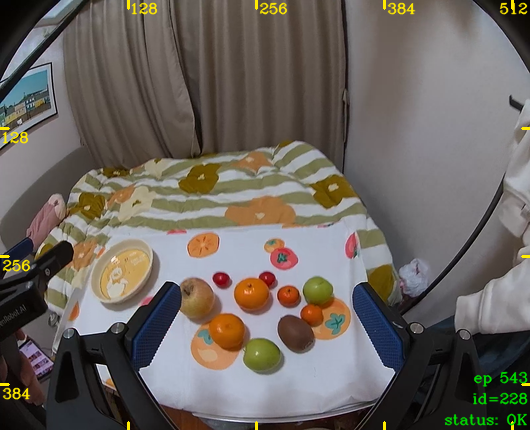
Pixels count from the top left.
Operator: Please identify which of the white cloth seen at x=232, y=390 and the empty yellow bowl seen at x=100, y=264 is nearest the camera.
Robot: The white cloth
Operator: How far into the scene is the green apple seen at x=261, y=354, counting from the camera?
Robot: Around 24.5 centimeters
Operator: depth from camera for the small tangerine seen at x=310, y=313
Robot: Around 30.9 centimeters
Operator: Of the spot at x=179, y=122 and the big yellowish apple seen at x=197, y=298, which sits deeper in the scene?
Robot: The spot at x=179, y=122
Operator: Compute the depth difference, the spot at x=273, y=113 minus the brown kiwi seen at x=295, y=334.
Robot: Around 96.0 centimeters
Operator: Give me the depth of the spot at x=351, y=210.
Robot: Around 76.5 centimeters
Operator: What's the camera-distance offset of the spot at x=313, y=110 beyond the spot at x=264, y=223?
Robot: Around 44.2 centimeters
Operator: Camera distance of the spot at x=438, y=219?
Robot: Around 55.2 centimeters
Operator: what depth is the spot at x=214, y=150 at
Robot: Around 136.4 centimeters
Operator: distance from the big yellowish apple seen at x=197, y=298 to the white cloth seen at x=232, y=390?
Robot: Around 16.6 centimeters
